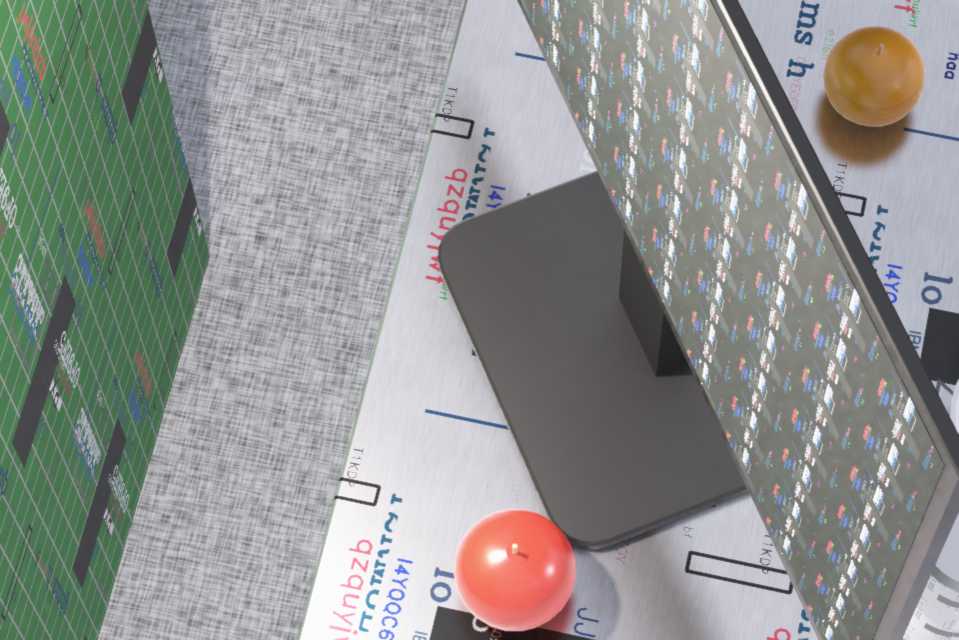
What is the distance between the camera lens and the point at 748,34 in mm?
1122

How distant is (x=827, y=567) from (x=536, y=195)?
407 mm

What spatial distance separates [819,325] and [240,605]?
128.5 centimetres

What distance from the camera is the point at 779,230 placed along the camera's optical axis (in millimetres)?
1165

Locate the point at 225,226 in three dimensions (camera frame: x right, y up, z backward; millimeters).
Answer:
(-234, 86, -2514)

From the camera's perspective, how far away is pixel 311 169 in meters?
2.54

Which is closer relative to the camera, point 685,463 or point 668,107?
point 668,107

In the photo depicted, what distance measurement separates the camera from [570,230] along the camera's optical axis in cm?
162.8

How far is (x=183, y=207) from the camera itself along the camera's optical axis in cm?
235.0

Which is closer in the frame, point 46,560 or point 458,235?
point 458,235

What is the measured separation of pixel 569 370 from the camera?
62.69 inches

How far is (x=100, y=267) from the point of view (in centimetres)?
210.1

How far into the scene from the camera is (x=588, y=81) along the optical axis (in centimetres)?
142.4

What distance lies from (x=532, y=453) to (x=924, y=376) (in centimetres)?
53.4

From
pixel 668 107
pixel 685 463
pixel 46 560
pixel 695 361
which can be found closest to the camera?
pixel 668 107

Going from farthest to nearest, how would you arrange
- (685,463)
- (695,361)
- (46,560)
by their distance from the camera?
(46,560)
(685,463)
(695,361)

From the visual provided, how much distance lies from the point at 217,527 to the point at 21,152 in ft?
2.13

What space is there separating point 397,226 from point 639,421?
958mm

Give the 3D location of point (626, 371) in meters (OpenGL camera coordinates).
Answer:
(0.086, -0.030, -1.592)

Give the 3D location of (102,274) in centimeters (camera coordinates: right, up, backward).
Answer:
(-29.2, 3.5, -211.2)

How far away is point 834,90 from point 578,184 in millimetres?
163

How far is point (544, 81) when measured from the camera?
1.68 metres

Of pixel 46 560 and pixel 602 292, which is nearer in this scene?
pixel 602 292
